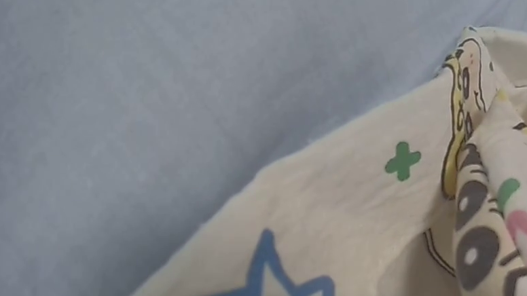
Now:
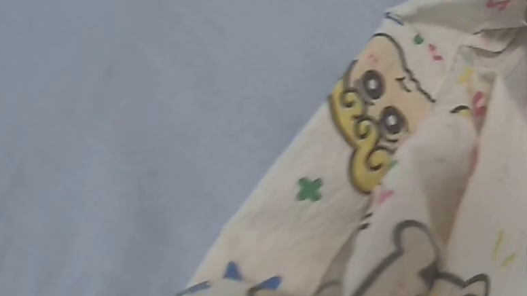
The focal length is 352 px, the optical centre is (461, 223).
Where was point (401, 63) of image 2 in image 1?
moved
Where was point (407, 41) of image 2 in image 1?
moved
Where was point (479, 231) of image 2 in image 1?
moved
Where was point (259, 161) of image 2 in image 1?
moved
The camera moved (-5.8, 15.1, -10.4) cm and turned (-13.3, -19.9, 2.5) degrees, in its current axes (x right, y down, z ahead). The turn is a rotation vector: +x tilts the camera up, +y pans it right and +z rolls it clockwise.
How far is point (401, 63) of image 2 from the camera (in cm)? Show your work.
Same point in image 1: it moved, so can't triangulate
Depth by eye ≈ 11.1 cm
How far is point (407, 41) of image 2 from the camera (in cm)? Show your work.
Same point in image 1: it moved, so can't triangulate
Depth by eye ≈ 11.5 cm
